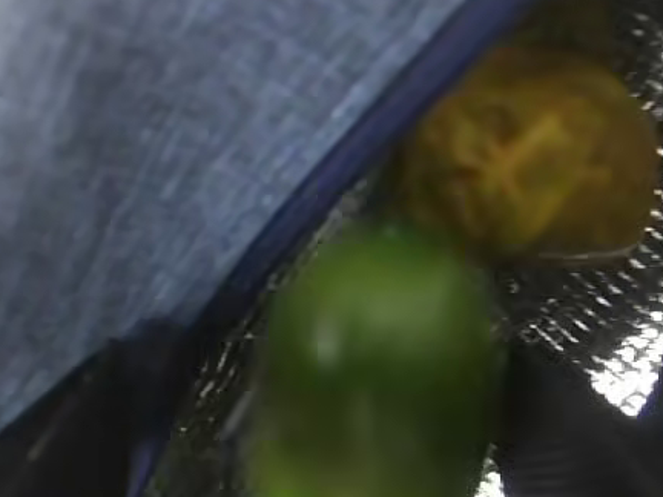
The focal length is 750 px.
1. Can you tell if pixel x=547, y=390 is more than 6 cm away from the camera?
Yes
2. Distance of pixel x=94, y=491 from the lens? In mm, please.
Looks like 106 mm.
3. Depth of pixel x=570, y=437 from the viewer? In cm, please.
Looks like 9.8 cm.
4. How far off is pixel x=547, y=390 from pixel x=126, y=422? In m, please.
Just about 0.063 m.
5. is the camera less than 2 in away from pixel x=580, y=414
No
